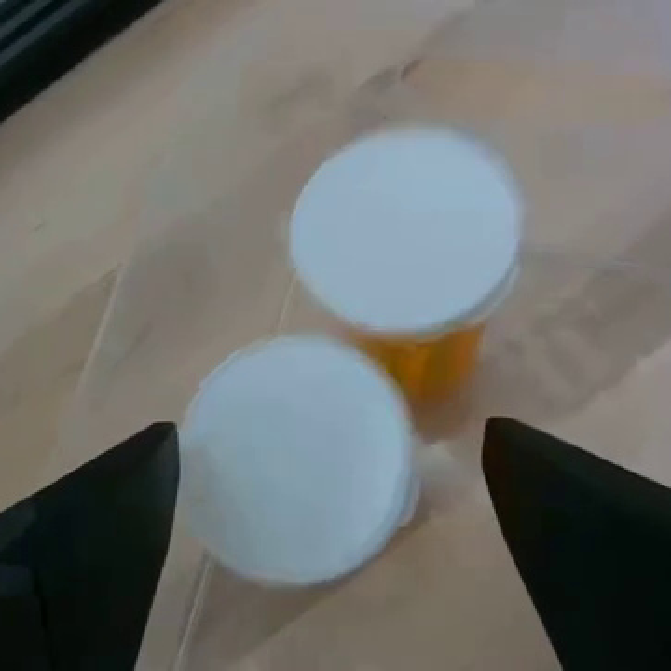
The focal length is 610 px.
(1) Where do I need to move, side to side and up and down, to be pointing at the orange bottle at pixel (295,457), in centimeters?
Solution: 0.6 to the left, 0.0 down
